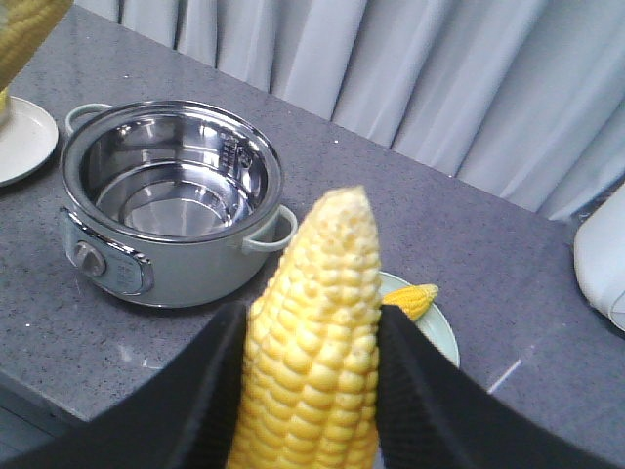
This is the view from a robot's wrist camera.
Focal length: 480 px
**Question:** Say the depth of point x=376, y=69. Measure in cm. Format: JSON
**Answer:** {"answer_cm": 82.2}

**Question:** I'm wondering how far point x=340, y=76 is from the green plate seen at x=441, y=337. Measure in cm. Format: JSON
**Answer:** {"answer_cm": 47.4}

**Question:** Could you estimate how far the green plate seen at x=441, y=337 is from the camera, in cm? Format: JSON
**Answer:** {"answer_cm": 59.1}

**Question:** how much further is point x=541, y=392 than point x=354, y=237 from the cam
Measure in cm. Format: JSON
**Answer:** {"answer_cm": 48.3}

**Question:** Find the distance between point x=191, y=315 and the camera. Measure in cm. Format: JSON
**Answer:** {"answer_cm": 55.6}

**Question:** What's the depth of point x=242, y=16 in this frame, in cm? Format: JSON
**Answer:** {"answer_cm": 86.0}

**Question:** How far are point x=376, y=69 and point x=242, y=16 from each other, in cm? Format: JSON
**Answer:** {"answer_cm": 25.9}

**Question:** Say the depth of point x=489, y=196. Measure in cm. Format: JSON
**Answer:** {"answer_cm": 85.2}

